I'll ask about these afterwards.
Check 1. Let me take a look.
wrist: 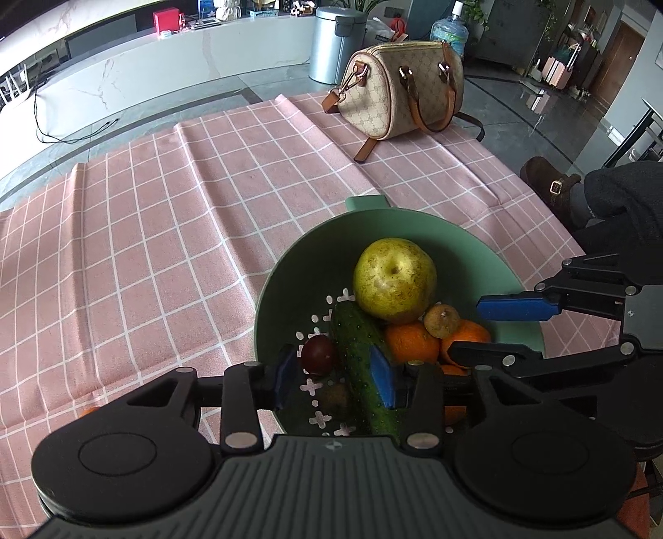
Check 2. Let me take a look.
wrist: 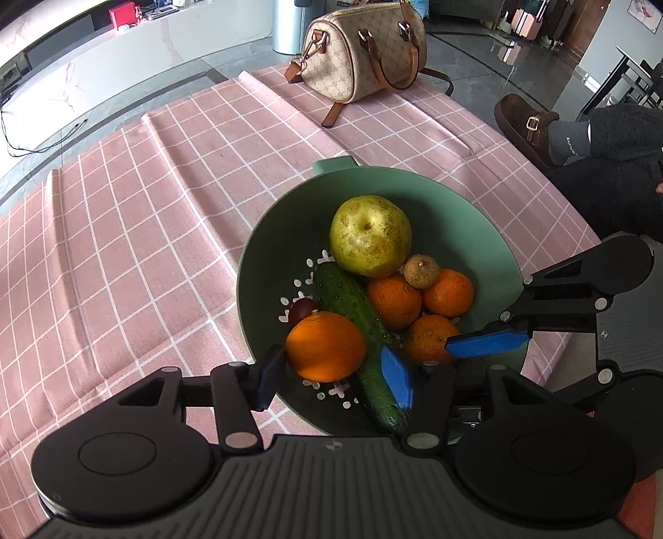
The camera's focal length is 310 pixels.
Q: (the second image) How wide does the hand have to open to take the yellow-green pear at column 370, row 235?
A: 6.0 cm
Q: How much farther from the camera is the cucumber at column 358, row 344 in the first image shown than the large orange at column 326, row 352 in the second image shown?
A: 6.1 cm
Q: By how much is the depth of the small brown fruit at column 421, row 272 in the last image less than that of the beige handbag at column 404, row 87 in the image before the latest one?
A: 13.5 cm
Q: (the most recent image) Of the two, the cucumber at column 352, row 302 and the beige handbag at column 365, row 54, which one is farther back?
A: the beige handbag
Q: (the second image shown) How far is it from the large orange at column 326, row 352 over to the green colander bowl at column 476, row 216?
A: 16.1 cm
